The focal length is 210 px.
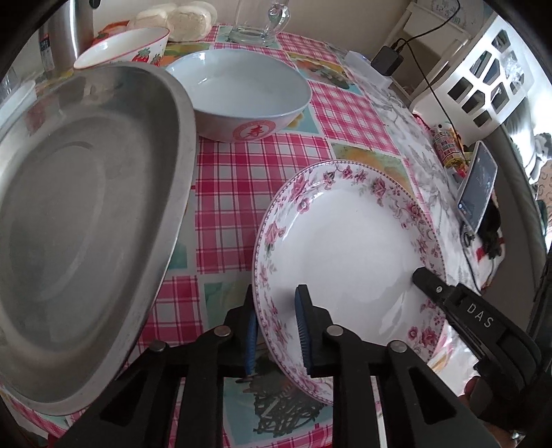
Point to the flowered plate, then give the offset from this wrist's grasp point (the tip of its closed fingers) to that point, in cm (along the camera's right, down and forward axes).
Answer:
[348, 248], offset (5.5, -2.6, 2.0)

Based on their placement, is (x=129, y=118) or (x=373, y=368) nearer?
(x=373, y=368)

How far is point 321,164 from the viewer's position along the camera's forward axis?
0.137 metres

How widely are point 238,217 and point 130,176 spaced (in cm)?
7.6

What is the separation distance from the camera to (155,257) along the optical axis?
61mm

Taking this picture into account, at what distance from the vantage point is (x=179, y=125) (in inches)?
3.10

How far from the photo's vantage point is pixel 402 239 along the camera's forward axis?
16.9 centimetres

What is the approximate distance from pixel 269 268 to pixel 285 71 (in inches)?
6.57

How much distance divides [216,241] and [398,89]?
575 millimetres

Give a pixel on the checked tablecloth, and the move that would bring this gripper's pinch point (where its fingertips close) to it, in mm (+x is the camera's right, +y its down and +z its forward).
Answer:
(235, 183), offset (-29, -74, 20)

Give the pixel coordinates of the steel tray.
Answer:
(86,214)

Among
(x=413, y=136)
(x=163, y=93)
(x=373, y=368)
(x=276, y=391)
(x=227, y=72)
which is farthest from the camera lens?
(x=413, y=136)

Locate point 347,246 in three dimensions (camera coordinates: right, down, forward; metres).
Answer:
(0.054, 0.008, 0.151)

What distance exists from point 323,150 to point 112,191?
17.8 centimetres

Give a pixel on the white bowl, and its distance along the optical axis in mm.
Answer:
(242, 100), 148 mm

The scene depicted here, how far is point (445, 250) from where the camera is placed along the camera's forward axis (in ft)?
0.676

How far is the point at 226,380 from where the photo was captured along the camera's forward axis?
103 millimetres

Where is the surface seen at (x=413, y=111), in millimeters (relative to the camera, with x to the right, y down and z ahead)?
(304, -276, 329)

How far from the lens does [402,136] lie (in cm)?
26.1

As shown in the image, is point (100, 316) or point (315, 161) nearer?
point (100, 316)

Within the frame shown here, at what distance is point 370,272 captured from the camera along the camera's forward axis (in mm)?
150
